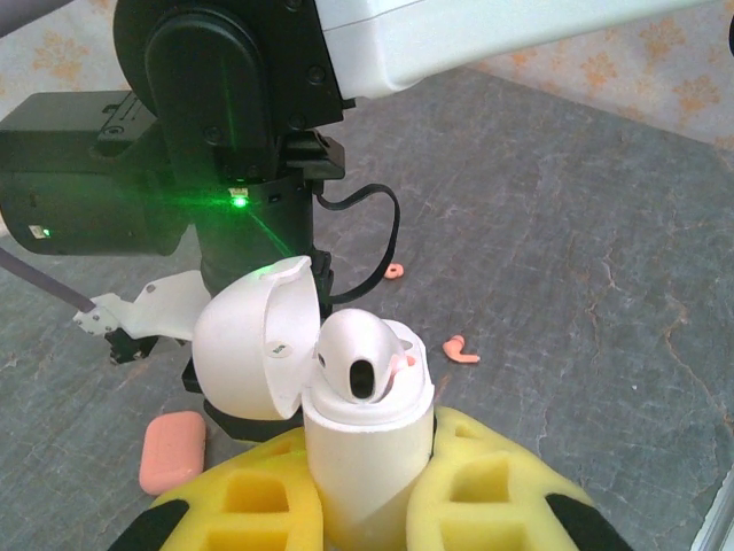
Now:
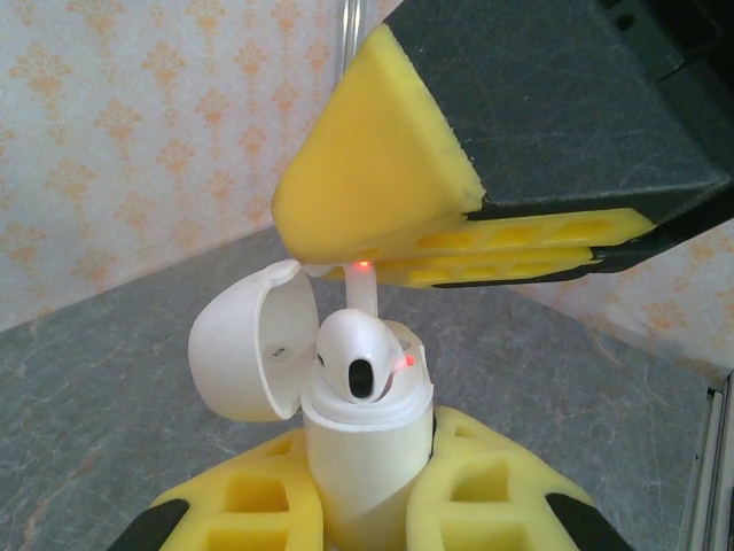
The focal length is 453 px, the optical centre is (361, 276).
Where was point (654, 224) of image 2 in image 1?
moved
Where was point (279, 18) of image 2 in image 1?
out of view
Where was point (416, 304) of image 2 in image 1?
[515, 135]
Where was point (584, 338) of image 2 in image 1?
[709, 158]
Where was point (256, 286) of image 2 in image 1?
moved
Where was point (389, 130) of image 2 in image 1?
out of view
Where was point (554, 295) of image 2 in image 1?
[675, 120]
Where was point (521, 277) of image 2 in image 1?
moved
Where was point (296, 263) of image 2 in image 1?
moved
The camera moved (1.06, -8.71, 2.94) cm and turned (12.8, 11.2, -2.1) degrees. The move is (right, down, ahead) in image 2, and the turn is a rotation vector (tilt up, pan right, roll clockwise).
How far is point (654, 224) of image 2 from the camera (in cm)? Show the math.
In image 1: it moved, so can't triangulate
Depth by eye: about 7.5 cm
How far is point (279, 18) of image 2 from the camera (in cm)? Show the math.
In image 1: out of view, so can't triangulate
Depth by eye: about 69.2 cm
